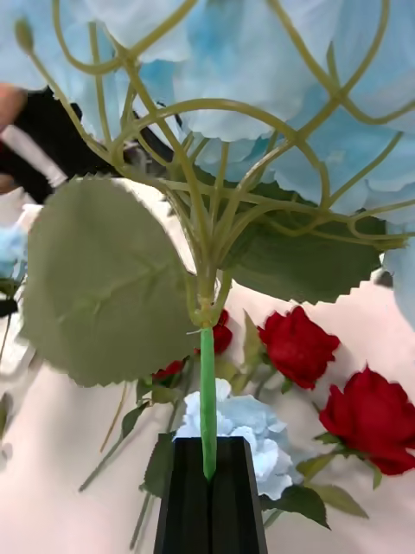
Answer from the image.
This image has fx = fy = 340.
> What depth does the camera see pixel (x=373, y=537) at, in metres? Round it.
0.28m.
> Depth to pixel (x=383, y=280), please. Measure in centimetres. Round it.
38cm.
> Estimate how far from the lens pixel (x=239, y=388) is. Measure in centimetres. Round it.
39cm.
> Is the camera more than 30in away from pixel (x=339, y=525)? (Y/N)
N.
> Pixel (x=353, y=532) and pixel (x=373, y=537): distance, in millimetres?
16mm.
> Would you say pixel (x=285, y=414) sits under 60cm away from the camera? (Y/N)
Y.
